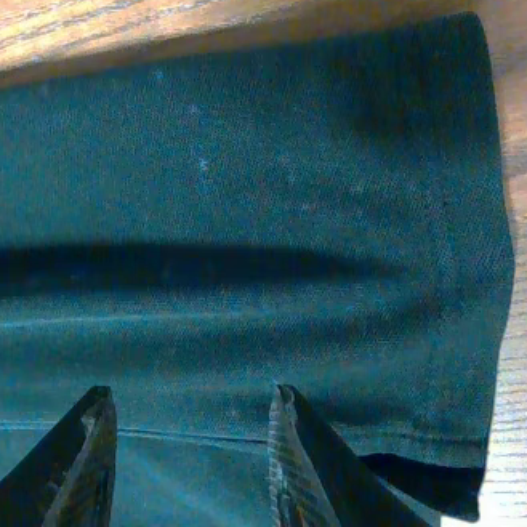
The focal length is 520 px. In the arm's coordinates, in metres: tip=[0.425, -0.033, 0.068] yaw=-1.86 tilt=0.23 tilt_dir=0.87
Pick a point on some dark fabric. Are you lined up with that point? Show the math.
Dark fabric: pixel (183, 231)
Where the gripper would land: (244, 270)
Offset right in the image ≈ -0.020 m
Offset up in the image ≈ 0.012 m
Image right, in the arm's axes = (cos(yaw), sin(yaw)) = (cos(-1.86), sin(-1.86)) = (-0.285, -0.958)
Image up, in the arm's axes = (-sin(yaw), cos(yaw)) = (0.958, -0.285)
Move = offset right × image right + offset up × image up = -0.020 × (-0.285, -0.958) + 0.012 × (0.958, -0.285) = (0.017, 0.016) m
New position = tip + move = (0.425, -0.033) + (0.017, 0.016) = (0.442, -0.017) m
Distance to move = √(0.017² + 0.016²) = 0.023 m
Lined up (within 0.02 m)? 0.023 ≥ 0.02, so no
